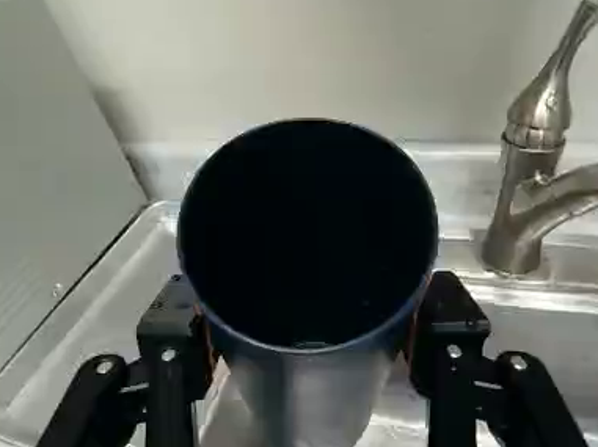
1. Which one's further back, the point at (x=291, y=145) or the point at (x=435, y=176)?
The point at (x=435, y=176).
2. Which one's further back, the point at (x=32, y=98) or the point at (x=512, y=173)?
The point at (x=32, y=98).
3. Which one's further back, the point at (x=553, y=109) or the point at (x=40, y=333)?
The point at (x=40, y=333).
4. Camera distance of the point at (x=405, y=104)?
Approximately 425 mm.
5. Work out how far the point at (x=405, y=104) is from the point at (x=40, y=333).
Approximately 476 mm.
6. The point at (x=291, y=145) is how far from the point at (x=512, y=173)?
Approximately 267 mm.
